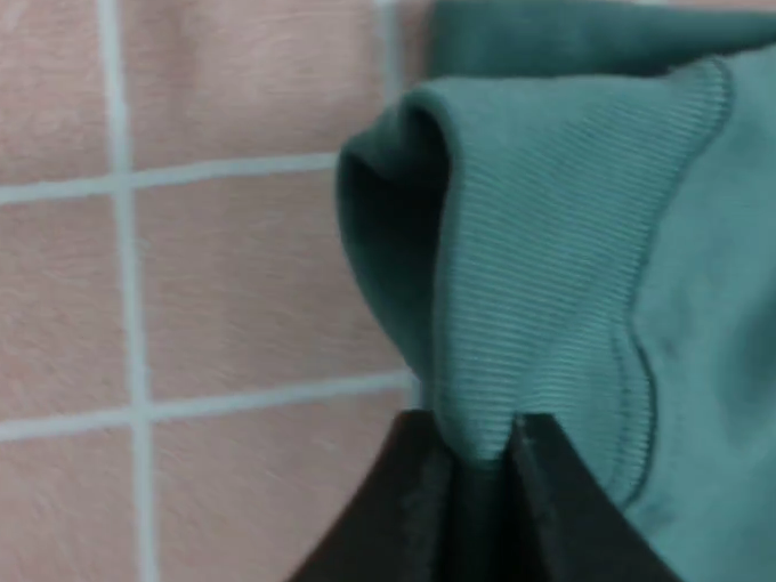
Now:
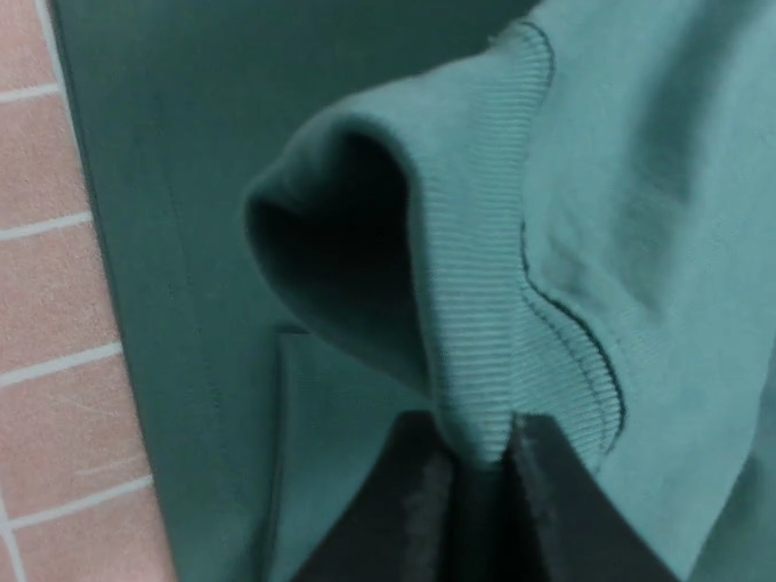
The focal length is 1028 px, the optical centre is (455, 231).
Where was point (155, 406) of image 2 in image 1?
out of view
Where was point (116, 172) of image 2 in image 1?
hidden
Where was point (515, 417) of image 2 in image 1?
on the gripper
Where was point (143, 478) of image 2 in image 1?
out of view
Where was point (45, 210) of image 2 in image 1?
out of view
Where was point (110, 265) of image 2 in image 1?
out of view
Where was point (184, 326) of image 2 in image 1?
out of view
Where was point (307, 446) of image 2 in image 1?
out of view
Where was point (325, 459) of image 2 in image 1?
out of view
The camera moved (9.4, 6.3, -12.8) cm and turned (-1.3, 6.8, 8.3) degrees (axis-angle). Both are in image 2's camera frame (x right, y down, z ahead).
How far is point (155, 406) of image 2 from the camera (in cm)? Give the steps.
Match in image 1: out of view, so can't triangulate
Depth ≈ 29.7 cm
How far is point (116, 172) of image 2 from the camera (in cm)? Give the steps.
Match in image 1: hidden, so can't triangulate
Depth ≈ 29.7 cm
